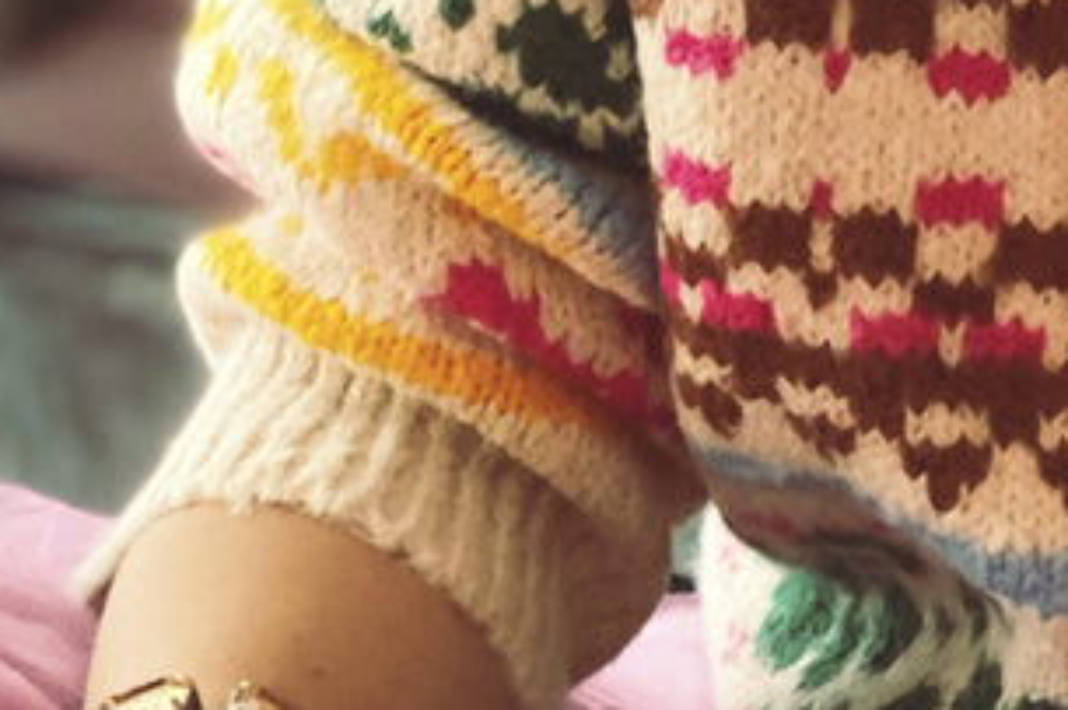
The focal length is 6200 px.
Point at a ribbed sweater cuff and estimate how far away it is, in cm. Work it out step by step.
Location: (404, 519)
Edges: (194, 414), (635, 631)
Size in the image = sqrt((635 - 194)**2 + (631 - 414)**2) = 491 px
True size ~ 9.2 cm
Depth = focal length * true size / size in the image = 6200 * 9.2 / 491 = 116.2 cm
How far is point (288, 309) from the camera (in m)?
1.17
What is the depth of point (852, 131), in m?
1.11
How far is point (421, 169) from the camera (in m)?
1.16
